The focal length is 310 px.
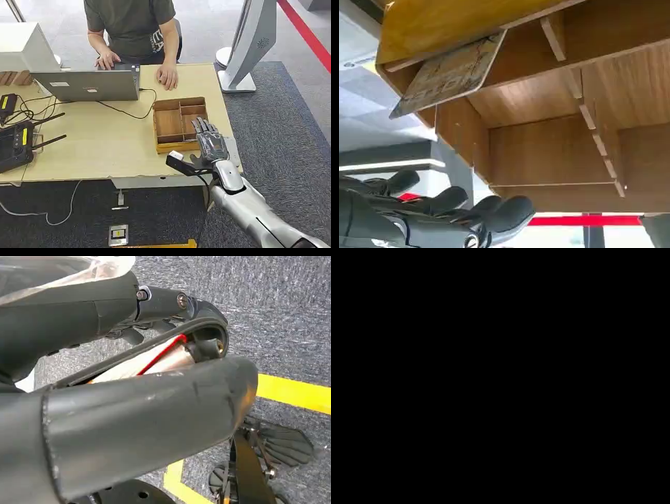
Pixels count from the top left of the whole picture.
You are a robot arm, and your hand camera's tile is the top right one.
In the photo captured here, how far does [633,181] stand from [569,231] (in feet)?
10.759

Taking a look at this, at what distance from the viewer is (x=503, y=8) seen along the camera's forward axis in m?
0.141

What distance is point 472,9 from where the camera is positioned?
151 mm

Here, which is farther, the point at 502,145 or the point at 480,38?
the point at 502,145

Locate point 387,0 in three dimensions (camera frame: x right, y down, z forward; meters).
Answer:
(-0.075, -0.079, 0.191)

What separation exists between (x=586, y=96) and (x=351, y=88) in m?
2.166

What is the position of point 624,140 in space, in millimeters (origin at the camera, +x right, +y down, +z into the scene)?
(86, 12, 246)

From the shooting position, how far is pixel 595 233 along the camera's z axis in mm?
3086

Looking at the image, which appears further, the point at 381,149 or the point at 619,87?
the point at 381,149

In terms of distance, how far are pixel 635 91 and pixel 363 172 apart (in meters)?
3.549

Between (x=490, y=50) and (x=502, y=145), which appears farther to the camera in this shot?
(x=502, y=145)

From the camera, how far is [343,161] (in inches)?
134.64

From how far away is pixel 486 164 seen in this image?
260mm

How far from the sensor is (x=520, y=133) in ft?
0.858

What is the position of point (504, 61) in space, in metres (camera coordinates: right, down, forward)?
(-0.001, -0.034, 0.170)

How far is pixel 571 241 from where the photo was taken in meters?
3.258

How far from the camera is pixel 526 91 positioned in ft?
0.768

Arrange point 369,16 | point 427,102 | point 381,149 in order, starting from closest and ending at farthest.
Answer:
point 427,102
point 369,16
point 381,149

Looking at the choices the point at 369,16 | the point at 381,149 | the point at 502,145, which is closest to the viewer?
the point at 369,16

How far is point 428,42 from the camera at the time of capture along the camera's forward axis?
0.526 ft

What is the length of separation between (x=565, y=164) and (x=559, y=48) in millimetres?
112

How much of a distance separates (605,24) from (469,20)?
2.48 inches
